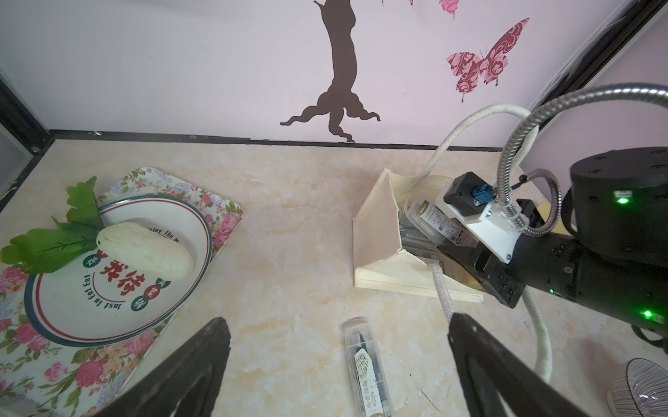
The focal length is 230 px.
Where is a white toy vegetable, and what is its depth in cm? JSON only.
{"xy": [149, 252], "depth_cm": 29.8}
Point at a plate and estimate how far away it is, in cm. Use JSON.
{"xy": [91, 304], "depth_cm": 29.1}
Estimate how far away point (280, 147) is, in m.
0.54
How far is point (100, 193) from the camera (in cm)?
38.3
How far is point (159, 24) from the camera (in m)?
0.38
